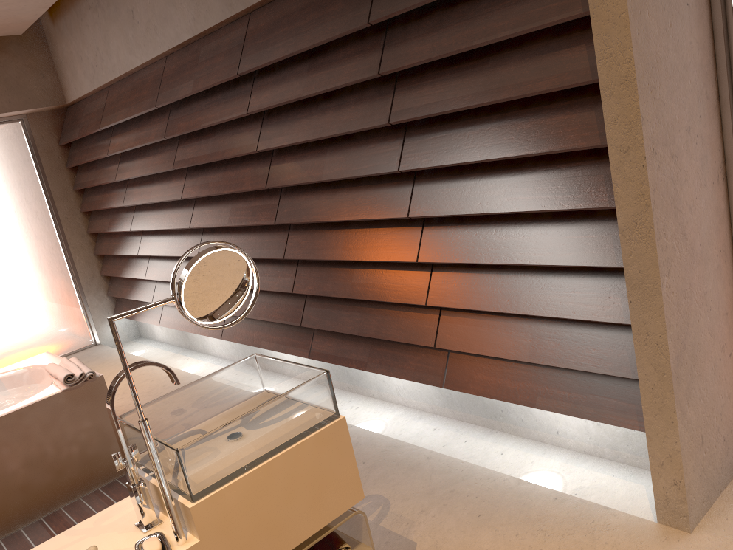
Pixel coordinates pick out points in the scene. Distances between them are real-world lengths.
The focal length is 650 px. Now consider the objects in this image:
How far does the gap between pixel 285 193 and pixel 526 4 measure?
1.68 meters

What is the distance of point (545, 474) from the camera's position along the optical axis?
8.23ft

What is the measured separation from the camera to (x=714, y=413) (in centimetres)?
202

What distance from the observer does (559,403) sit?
7.84 feet

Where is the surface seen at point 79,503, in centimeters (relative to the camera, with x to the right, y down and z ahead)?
(-129, 102, 295)

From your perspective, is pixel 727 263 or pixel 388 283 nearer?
pixel 727 263

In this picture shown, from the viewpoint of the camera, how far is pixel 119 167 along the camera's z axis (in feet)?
15.6

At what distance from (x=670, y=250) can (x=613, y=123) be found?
0.39 meters

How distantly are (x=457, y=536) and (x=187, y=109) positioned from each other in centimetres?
282

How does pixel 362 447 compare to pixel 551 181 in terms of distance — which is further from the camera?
pixel 362 447

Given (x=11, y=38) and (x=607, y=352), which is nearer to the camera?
(x=607, y=352)

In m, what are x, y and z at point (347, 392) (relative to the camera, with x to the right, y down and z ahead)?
(-0.11, 0.66, 3.69)

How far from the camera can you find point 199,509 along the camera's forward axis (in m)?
1.36

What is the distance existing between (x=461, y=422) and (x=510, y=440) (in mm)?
303

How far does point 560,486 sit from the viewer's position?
242 cm

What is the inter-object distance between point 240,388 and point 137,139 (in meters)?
3.05

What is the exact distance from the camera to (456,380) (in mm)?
2769

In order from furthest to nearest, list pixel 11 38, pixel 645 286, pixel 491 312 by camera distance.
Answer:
pixel 11 38 → pixel 491 312 → pixel 645 286

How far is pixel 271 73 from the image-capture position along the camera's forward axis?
316 cm

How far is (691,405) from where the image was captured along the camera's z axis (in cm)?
191

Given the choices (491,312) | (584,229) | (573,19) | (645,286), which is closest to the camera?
(645,286)

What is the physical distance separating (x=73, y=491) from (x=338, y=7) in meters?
2.42

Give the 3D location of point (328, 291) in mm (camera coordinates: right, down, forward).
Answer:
(-190, 84, 3243)
